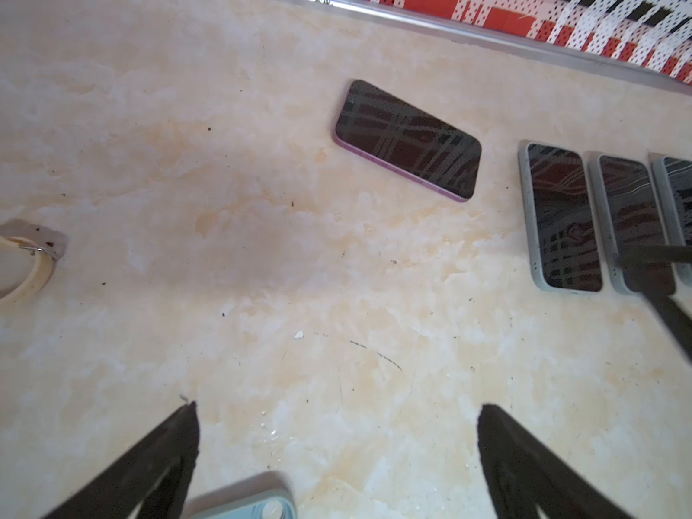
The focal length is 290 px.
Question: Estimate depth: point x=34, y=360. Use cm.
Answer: I'd say 18.4 cm.

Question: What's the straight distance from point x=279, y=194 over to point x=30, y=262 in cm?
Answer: ~17.5 cm

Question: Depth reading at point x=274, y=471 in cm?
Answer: Estimated at 20.1 cm.

